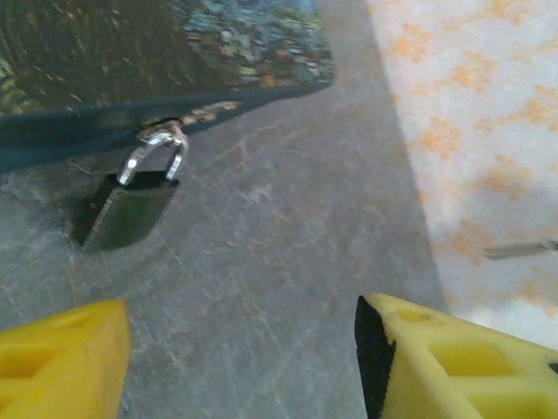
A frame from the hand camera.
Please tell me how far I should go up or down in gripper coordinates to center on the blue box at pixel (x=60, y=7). 6.3 cm up.
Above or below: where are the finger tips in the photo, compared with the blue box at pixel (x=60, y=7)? Below.
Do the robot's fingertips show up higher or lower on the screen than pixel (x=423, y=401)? Higher.
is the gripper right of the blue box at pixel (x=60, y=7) Yes.
